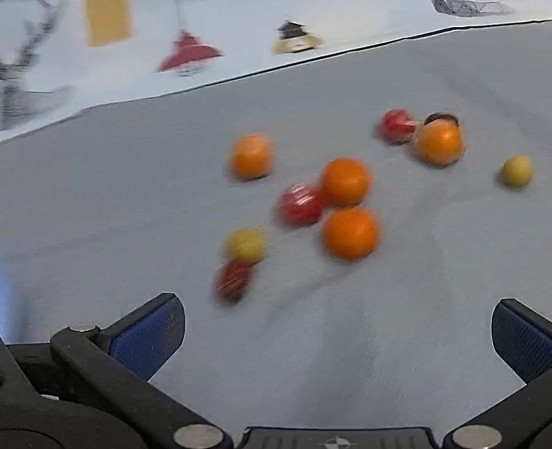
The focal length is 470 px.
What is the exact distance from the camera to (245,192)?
1.244 feet

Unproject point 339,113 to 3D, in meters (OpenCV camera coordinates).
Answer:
(0.059, -0.106, 0.439)

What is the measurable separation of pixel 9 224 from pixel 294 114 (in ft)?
0.967

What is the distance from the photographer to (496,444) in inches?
2.14

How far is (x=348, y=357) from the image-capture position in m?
0.259

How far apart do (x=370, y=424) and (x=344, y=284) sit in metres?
0.098

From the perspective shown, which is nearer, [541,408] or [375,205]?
[541,408]

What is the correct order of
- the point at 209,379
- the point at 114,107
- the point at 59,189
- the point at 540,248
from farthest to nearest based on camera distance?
the point at 114,107 > the point at 59,189 > the point at 540,248 > the point at 209,379

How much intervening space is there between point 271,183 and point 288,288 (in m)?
0.108

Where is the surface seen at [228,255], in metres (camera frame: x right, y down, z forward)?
(-0.034, 0.022, 0.333)

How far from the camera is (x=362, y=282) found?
29.7cm

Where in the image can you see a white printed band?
(281, 6)

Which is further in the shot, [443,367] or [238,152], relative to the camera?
[238,152]

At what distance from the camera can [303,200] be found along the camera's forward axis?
340mm

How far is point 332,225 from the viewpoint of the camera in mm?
314

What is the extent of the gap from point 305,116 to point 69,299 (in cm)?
27.0

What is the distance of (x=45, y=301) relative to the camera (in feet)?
1.059

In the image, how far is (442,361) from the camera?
0.246m
